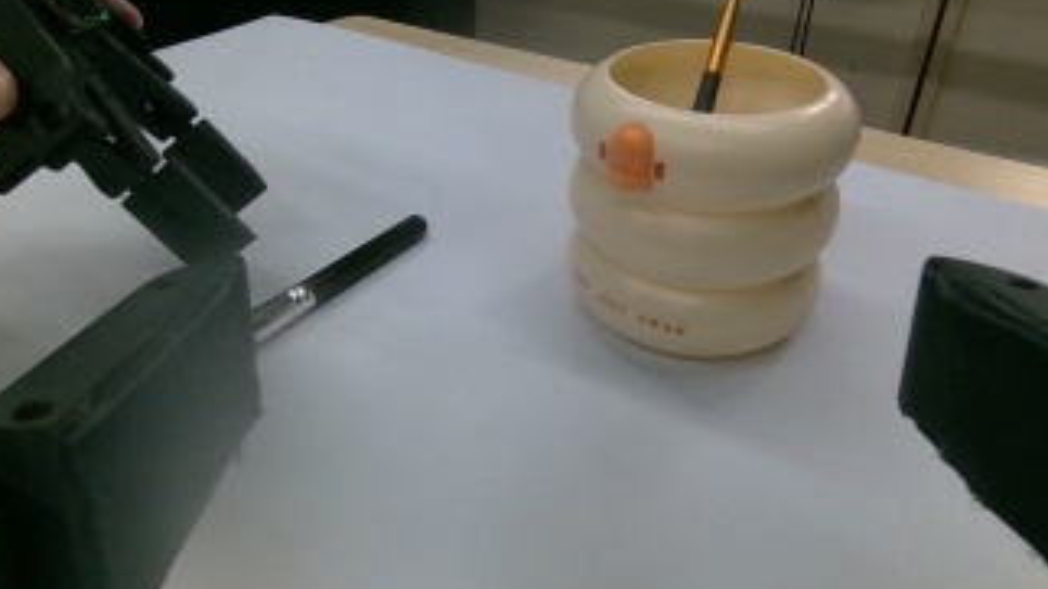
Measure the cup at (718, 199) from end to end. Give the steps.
Physical size: about 9.5 cm
Endpoints: (570, 193), (837, 204)
Apparent size = sqrt((837 - 570)^2 + (204 - 193)^2) = 267 px
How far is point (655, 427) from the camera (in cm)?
24.3
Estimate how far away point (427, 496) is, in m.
0.222
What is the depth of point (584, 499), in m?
0.220
